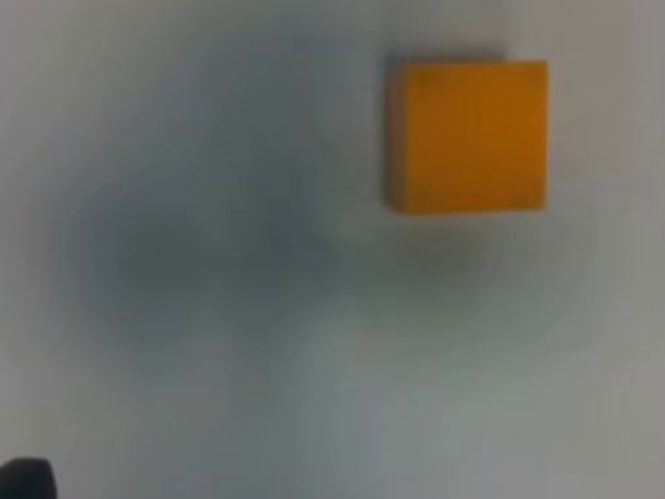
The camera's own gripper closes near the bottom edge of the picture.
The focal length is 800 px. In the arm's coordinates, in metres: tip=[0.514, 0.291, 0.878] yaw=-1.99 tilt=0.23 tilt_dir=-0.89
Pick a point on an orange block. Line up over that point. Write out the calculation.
Orange block: at (467, 128)
Spot straight below the gripper: (325, 295)
Gap right in the picture ~ 0.038 m
Gap up in the picture ~ 0.053 m
Picture right, in the arm's axes = (cos(yaw), sin(yaw)) = (cos(-1.99), sin(-1.99)) = (-0.407, -0.913)
Picture up, in the arm's axes = (-sin(yaw), cos(yaw)) = (0.913, -0.407)
Move = gap right * picture right + gap up * picture up = 0.038 * (-0.407, -0.913) + 0.053 * (0.913, -0.407) = (0.033, -0.056) m
New position = tip + move = (0.514, 0.291) + (0.033, -0.056) = (0.547, 0.235) m
Length of the move = sqrt(0.033**2 + (-0.056)**2) = 0.065 m
Lined up to begin with (within 0.02 m)? 0.065 >= 0.02, so no
